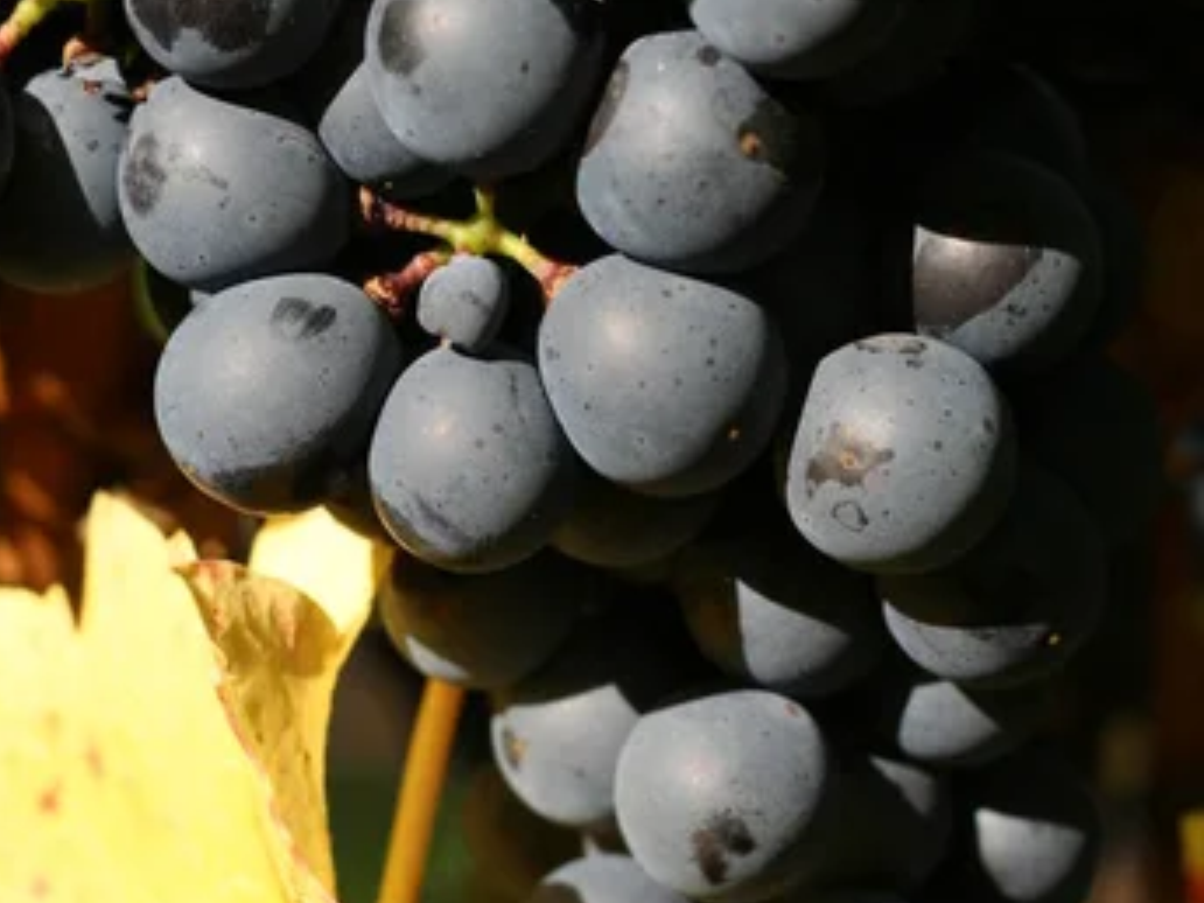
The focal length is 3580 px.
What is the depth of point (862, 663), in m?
0.245
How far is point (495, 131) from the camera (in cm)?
21.8
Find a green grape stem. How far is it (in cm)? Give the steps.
Location: (453, 243)
Edges: (365, 225), (575, 271)
Apparent size = √((575 - 365)² + (271 - 225)²) = 215 px
Real size ≈ 1.4 cm
Distance = focal length × real size / apparent size = 3580 × 1.4 / 215 = 23.3 cm
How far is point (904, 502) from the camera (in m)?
0.226
